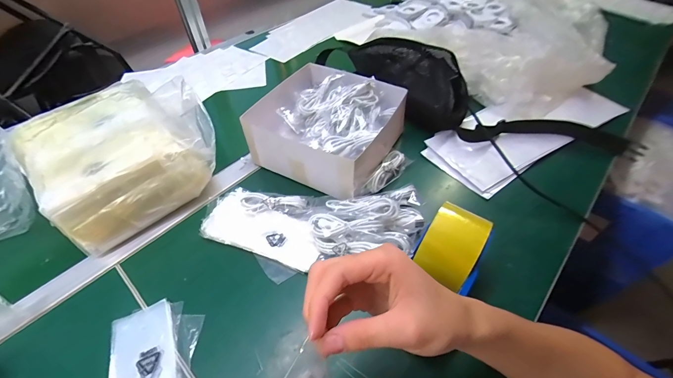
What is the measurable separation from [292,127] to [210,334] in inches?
13.35

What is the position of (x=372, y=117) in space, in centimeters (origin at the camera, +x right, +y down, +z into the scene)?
(6.3, -12.4, 52.6)

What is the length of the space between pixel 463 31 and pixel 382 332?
26.11 inches

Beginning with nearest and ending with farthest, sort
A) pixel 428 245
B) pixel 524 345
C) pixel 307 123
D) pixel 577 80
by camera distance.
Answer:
pixel 524 345, pixel 428 245, pixel 307 123, pixel 577 80

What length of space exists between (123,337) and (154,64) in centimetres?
114.3

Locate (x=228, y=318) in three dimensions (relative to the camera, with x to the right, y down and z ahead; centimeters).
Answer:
(-13.0, 15.5, 36.6)

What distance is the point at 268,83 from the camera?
28.51 inches

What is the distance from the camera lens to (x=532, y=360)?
272 mm

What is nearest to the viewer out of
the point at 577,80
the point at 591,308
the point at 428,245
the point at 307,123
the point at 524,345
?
the point at 524,345

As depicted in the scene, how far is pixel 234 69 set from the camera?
0.742 metres

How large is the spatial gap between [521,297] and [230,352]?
0.359 meters

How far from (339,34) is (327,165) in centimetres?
59.7

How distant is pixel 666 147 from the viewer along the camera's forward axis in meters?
0.881

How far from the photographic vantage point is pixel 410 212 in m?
0.440

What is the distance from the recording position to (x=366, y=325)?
0.203 metres

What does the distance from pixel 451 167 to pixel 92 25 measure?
1.306 meters

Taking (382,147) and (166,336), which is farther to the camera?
(382,147)

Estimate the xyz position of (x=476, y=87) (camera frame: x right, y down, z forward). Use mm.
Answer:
(290, -211, 633)

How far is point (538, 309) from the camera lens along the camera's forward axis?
1.222 feet

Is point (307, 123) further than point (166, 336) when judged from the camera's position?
Yes

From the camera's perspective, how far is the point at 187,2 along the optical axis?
29.53 inches

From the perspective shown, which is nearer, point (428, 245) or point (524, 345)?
point (524, 345)

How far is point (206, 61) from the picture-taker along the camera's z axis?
0.771m
